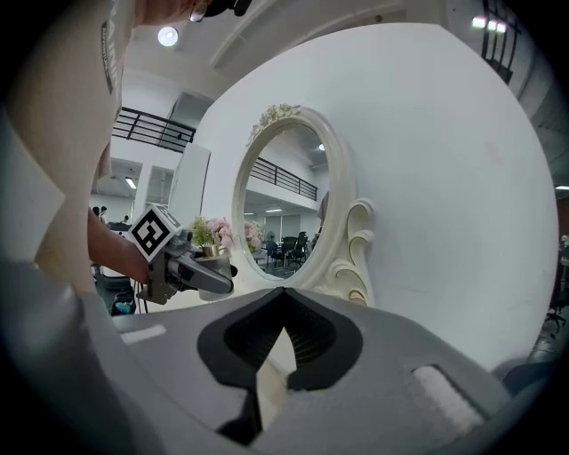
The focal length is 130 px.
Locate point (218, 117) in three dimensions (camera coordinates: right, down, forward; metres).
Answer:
(-0.796, -1.289, 1.254)

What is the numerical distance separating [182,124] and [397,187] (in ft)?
14.548

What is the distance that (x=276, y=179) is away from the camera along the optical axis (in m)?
0.490

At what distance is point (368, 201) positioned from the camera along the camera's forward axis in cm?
23.9

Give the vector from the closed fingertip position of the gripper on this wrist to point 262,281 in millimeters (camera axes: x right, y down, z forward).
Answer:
(-70, 138, 333)

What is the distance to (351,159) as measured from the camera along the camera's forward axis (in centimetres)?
29.4

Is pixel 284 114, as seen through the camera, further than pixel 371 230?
Yes

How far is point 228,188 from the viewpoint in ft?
2.439

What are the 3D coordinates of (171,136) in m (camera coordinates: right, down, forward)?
(-2.782, -2.185, 2.335)

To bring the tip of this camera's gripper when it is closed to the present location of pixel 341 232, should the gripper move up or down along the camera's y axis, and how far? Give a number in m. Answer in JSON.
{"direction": "up", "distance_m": 0.039}

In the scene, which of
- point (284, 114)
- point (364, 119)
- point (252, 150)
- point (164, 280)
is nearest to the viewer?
point (164, 280)

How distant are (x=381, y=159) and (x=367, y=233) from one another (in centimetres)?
17.8

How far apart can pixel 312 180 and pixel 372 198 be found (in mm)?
167

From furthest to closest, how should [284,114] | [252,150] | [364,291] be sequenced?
[252,150] > [284,114] > [364,291]

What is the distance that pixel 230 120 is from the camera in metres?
0.895

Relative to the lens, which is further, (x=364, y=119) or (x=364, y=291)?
(x=364, y=119)

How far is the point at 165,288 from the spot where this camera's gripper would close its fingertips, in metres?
0.204

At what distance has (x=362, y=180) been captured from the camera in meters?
0.280

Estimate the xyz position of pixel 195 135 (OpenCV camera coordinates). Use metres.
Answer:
(-2.280, -2.291, 2.664)

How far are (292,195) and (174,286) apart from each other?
387mm

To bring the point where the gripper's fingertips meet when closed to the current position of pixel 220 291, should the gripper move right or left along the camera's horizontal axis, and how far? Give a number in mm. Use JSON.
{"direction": "left", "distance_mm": 98}

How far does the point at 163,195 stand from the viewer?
289.2cm

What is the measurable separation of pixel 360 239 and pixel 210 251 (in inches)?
10.91

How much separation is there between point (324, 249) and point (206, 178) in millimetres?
1277

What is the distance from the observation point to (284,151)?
1.518 feet

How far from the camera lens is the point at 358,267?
24.3 cm

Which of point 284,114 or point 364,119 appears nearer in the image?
point 364,119
